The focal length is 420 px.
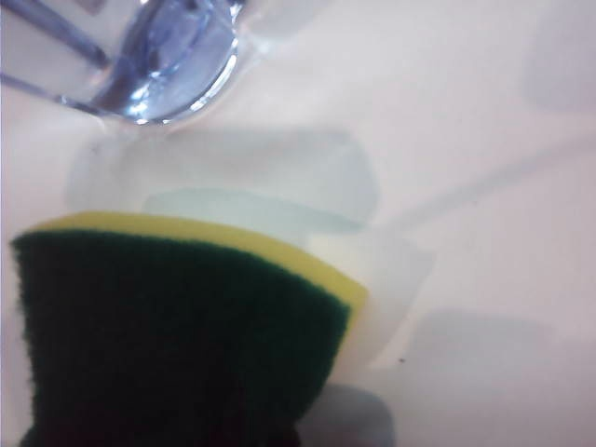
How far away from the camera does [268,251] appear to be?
93mm

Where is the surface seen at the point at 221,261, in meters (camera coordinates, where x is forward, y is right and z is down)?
(0.096, -0.019, 0.009)

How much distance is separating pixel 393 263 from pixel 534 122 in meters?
0.038

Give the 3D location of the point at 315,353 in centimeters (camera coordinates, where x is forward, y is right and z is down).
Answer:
(8.8, 0.2, 2.7)

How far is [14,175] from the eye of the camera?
0.382 ft

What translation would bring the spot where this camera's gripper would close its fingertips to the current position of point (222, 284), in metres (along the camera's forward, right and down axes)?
(0.000, -0.009, -0.023)

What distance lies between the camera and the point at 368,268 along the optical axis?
84mm

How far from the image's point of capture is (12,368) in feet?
0.381

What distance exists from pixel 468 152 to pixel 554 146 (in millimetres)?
15

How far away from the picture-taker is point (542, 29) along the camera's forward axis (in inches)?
3.21

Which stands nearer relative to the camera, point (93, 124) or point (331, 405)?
point (331, 405)

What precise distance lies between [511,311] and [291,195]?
0.166ft

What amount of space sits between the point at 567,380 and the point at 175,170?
9.4cm

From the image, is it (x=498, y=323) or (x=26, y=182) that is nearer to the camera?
(x=498, y=323)

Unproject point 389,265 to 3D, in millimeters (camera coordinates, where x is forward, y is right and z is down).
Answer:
(83, 17, 9)

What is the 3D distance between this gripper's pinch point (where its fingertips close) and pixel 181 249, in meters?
0.037

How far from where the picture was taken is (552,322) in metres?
0.081

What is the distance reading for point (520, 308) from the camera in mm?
82

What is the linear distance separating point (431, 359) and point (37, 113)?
0.116m

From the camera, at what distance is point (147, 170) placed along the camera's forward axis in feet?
0.343

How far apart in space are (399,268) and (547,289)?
0.091 feet

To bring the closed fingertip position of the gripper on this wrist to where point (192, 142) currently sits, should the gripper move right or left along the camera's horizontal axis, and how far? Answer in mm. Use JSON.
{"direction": "left", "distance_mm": 18}

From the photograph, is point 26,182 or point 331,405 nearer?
point 331,405

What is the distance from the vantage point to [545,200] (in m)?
0.081
